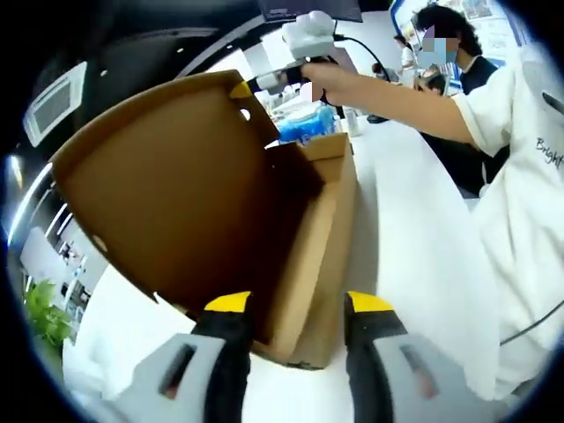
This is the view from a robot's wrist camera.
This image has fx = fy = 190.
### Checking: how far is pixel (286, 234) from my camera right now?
About 0.251 m.

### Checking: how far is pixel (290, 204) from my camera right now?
About 0.297 m.

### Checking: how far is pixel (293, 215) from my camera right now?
About 0.275 m.

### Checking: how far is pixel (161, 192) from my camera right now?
About 0.148 m.

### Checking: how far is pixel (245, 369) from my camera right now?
About 0.062 m.

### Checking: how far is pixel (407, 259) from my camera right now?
About 0.161 m.

